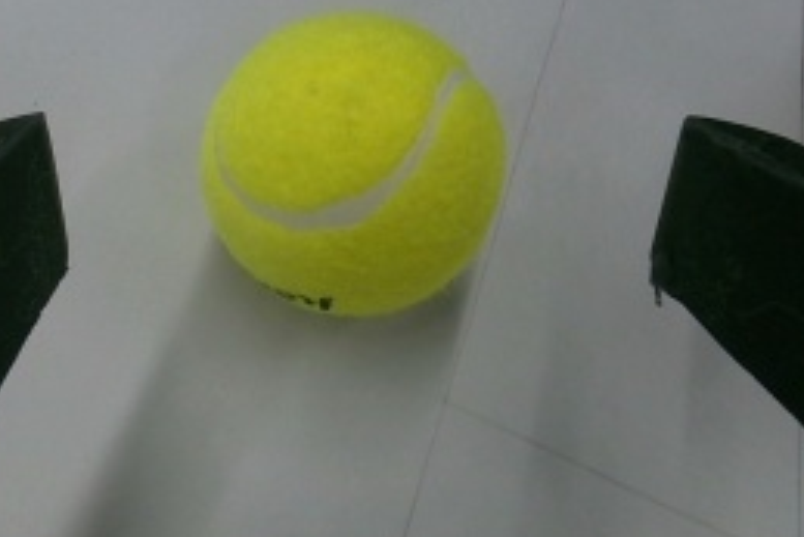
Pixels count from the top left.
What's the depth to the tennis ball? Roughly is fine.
It's roughly 0.12 meters from the lens.
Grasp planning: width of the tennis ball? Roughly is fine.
0.06 meters, roughly.
